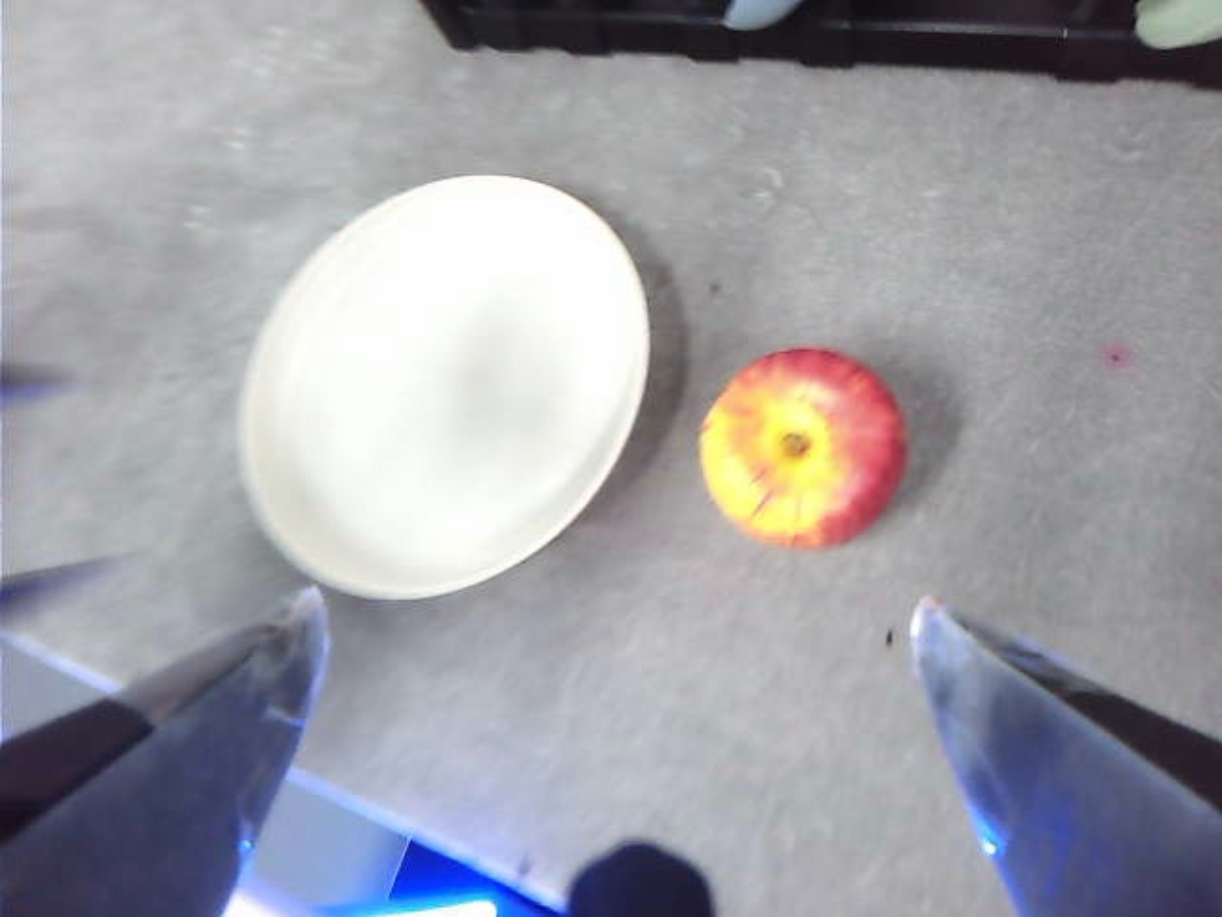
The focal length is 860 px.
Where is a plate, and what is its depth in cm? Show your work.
Pixel: (449, 381)
Opposite edges: (280, 550), (606, 224)
Apparent size = √((606 − 280)² + (550 − 224)²) = 461 px
Real size ≈ 20.4 cm
Distance from the camera = focal length × real size / apparent size = 860 × 20.4 / 461 = 38.1 cm
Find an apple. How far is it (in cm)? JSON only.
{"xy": [802, 444], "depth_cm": 28.7}
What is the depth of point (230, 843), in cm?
9.7
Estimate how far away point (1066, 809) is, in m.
0.091
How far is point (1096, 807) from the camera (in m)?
0.087
